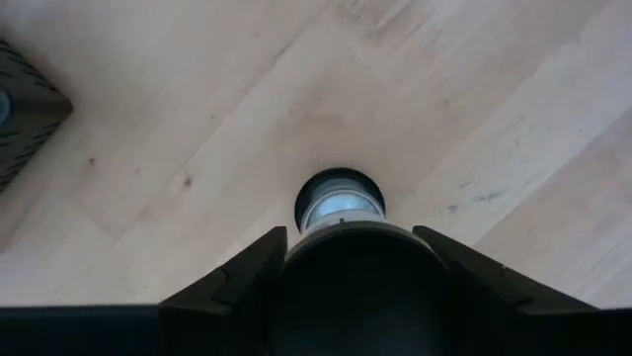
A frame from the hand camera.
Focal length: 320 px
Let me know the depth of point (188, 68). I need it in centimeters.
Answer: Around 14.8 centimeters.
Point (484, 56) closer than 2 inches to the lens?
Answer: no
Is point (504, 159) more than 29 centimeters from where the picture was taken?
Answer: no
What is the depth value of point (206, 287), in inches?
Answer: Somewhere near 2.6 inches.
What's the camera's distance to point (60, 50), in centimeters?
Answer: Around 14.6 centimeters.
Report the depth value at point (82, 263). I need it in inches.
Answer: I'd estimate 6.7 inches.
